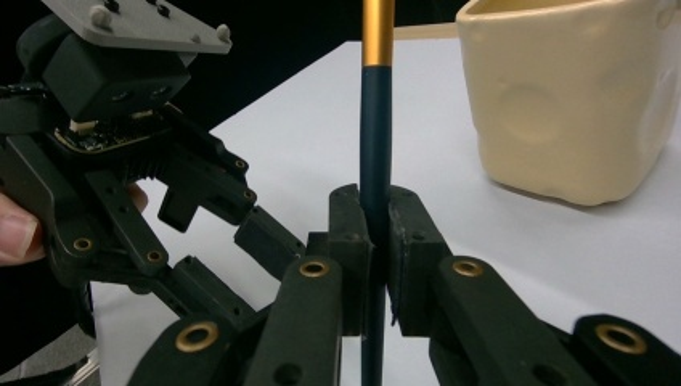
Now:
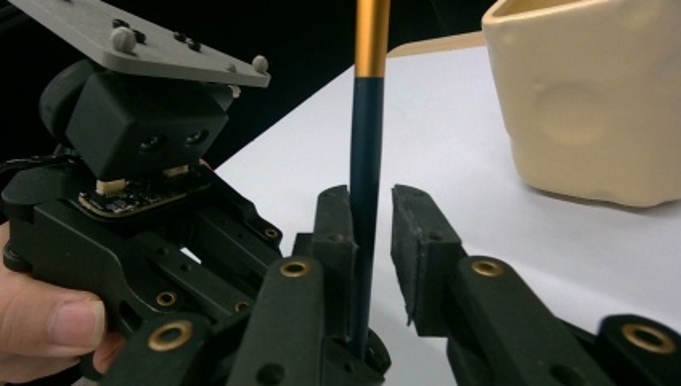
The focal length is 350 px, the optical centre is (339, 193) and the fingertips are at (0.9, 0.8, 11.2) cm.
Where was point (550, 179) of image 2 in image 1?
[509, 174]
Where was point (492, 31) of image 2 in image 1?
[464, 28]
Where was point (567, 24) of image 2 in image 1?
[530, 29]
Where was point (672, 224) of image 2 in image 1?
[610, 222]
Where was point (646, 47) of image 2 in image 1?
[596, 58]
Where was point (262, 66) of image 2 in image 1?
[225, 34]
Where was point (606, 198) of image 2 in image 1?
[556, 195]
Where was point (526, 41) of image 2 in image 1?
[493, 40]
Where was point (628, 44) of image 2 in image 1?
[581, 53]
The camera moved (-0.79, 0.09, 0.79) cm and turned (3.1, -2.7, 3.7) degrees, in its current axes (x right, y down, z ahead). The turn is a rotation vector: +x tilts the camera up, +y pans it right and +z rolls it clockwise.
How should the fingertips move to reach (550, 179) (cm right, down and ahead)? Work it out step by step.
Match in image 1: (509, 174)
Lens distortion: small
Without the rotation = (509, 174) rotated by (-3.1, 2.7, -3.7) degrees = (528, 181)
Parallax in x = 528 − 550 = -22 px
Pixels from centre = 528 − 339 = 189 px
Depth = (focal length × move right − pixels from centre × move ahead) / parallax = (350 × (-0.79) − 189 × 0.79) / (-22) = (-276.5 − 149.31) / (-22) = -425.81 / (-22) = 19.4 cm
Right of the camera ≈ 11.9 cm
Down from the camera ≈ -0.8 cm
From the fingertips = (right, down, depth) − fingertips = (11.9, -0.8, 19.4) − (0.9, 0.8, 11.2) = (11.0, -1.6, 8.2) cm
Between the fingers? no
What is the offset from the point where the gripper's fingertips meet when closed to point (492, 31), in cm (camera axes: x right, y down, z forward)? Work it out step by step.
Match in image 1: (464, 28)
Lens distortion: small
Without the rotation = (464, 28) rotated by (-3.1, 2.7, -3.7) degrees = (469, 40)
Parallax in x = 469 − 492 = -23 px
Pixels from centre = 469 − 339 = 130 px
Depth = (focal length × move right − pixels from centre × move ahead) / parallax = (350 × (-0.79) − 130 × 0.79) / (-23) = (-276.5 − 102.7) / (-23) = -379.2 / (-23) = 16.5 cm
Right of the camera = (x − centre x) × depth / focal length = (492 − 339) × 16.5 / 350 = 7.2 cm
Down from the camera = (y − centre y) × depth / focal length = (31 − 193) × 16.5 / 350 = -7.6 cm
From the fingertips = (right, down, depth) − fingertips = (7.2, -7.6, 16.5) − (0.9, 0.8, 11.2) = (6.3, -8.4, 5.3) cm
Between the fingers? no
